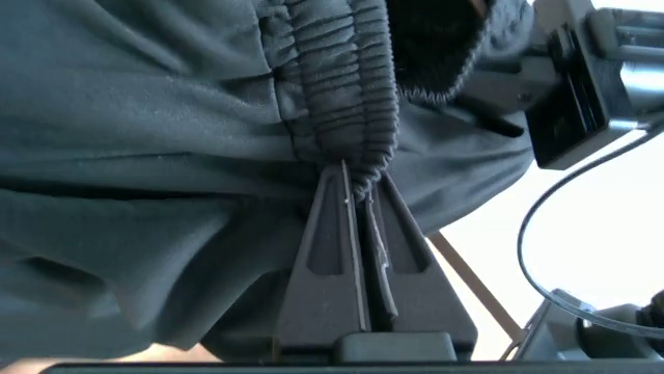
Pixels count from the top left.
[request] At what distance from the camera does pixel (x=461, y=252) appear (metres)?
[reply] Roughly 1.66 m.
